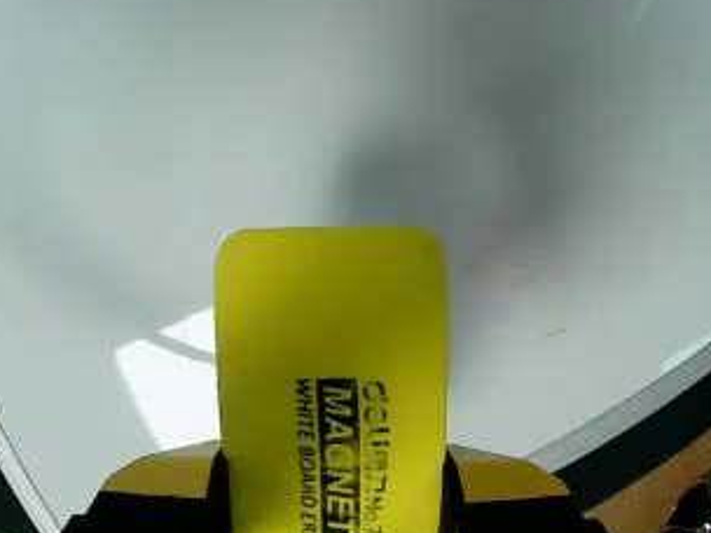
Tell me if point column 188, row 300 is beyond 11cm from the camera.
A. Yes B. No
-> A
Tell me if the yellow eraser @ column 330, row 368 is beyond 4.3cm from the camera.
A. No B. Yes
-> B
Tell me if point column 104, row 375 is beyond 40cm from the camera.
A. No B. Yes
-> A
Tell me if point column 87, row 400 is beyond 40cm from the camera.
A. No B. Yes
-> A
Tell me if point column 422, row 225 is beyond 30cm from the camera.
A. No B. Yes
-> A
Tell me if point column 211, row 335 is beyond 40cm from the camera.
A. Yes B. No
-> B
